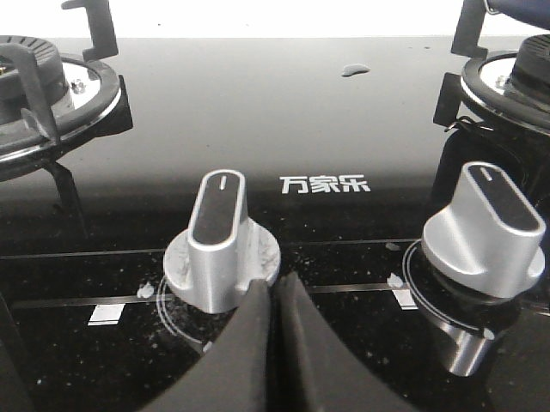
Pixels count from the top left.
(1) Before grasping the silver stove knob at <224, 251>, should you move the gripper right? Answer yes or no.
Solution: no
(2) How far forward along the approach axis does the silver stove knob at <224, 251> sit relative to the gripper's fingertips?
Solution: 0.018 meters
